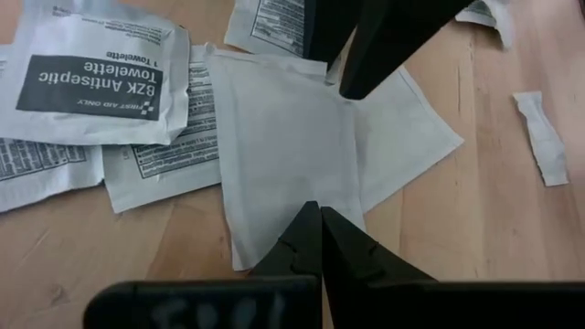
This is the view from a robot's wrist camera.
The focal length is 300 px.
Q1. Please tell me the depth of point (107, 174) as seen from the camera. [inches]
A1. 3.7 in

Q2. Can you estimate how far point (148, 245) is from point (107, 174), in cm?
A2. 2.6 cm

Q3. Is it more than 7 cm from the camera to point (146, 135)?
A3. Yes

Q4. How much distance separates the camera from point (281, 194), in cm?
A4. 11.3 cm

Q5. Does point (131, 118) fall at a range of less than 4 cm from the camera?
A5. No

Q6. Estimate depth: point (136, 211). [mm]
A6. 97 mm

